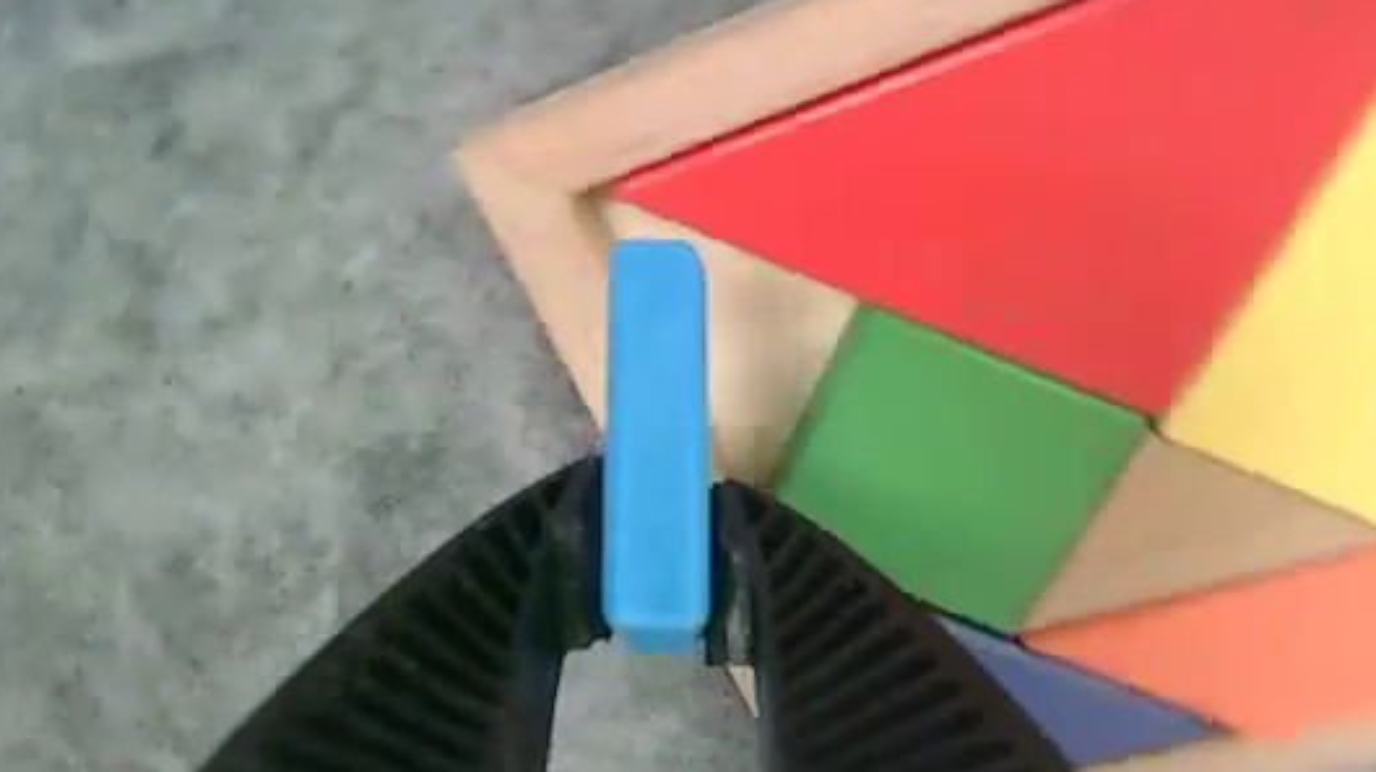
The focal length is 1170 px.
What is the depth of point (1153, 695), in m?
0.159
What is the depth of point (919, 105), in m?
0.125
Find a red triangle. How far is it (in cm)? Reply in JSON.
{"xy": [1104, 165], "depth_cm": 12.6}
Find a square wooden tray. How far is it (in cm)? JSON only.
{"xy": [922, 11], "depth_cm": 12.2}
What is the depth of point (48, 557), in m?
0.172
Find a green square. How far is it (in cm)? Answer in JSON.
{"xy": [955, 469], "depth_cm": 14.5}
